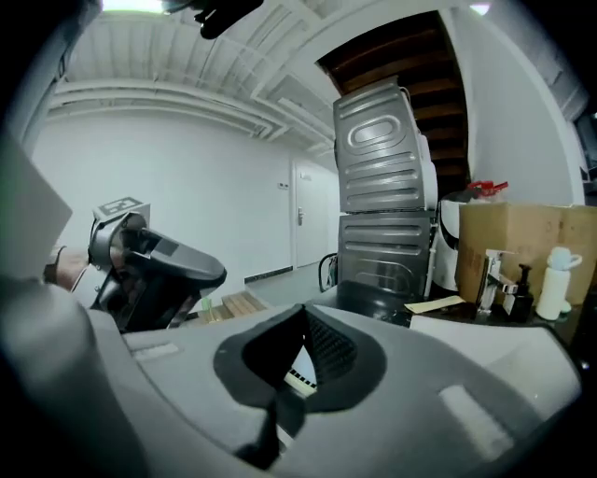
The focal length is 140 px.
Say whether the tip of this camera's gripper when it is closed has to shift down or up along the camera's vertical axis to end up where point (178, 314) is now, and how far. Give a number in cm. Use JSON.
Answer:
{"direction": "down", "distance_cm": 4.3}

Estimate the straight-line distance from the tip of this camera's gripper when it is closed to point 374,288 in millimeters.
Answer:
500

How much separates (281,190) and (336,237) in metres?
2.044

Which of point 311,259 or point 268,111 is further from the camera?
point 311,259

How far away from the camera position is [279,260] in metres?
2.518

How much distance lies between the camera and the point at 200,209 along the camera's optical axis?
62.30 inches

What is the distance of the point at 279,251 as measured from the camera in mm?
2510

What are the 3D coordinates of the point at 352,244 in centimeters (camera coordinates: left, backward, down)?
(-32.1, -85.9, 5.6)

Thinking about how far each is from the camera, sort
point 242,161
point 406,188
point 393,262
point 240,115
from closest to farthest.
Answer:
point 406,188
point 393,262
point 240,115
point 242,161

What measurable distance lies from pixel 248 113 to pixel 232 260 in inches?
83.76

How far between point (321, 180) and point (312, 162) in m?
0.478

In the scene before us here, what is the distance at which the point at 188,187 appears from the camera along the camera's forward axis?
1.456m

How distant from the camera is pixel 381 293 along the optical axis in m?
0.443

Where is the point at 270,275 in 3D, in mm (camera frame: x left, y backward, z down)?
(540, -2366, 706)

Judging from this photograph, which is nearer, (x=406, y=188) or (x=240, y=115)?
(x=406, y=188)

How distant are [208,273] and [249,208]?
212.2 centimetres

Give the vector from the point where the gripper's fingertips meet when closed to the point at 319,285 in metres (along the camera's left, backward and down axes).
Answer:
(-0.258, -1.758, 0.632)

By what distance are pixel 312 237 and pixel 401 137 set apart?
2615 mm

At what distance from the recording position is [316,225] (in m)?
3.190

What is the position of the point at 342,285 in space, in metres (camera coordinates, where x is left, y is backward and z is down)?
(-0.171, -0.551, 0.206)

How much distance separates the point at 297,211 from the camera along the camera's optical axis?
9.027 feet

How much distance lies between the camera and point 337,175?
12.146 feet

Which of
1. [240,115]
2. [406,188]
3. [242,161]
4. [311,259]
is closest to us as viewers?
[406,188]

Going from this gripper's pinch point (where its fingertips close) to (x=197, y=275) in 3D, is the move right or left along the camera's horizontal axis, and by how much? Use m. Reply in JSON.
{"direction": "left", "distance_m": 0.094}

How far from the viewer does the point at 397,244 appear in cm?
66.1

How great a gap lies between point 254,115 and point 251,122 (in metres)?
0.210

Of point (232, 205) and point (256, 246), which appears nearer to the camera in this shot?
point (232, 205)
